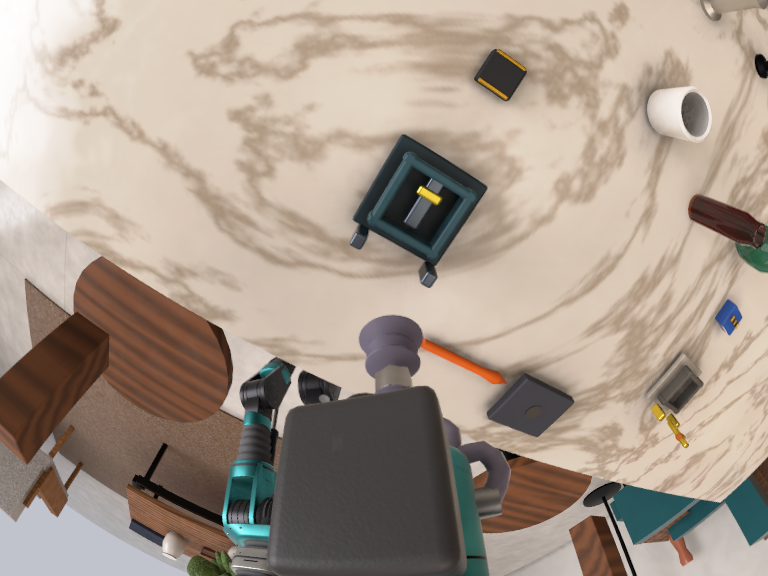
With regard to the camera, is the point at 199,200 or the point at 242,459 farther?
the point at 242,459

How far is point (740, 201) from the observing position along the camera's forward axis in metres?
0.205

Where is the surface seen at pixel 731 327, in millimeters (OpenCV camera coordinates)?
(386, 44, 248)

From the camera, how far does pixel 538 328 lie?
265mm

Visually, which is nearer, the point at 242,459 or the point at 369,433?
the point at 369,433

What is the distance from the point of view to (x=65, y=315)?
1378 mm

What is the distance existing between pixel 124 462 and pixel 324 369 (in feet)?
9.521

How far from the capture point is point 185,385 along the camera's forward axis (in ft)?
1.776

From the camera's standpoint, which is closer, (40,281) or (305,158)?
(305,158)

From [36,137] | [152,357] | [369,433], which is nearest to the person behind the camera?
[369,433]

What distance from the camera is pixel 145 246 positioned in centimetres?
23.9

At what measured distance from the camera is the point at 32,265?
126.3 cm

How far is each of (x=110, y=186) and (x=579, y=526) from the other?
0.870m

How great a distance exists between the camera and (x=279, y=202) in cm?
22.6

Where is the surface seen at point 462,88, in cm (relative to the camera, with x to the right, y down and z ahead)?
(4.9, -12.6, 19.1)

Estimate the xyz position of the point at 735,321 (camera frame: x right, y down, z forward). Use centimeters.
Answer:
(38.4, 3.7, 24.1)

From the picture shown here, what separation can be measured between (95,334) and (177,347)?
0.202 m

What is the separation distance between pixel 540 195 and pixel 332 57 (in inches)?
6.53

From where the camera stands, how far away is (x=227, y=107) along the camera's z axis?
0.196 m

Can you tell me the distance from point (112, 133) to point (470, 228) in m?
0.288

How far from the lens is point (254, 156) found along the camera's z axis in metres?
0.212

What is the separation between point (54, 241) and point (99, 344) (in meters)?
1.657

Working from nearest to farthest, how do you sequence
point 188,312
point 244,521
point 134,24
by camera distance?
point 134,24, point 188,312, point 244,521
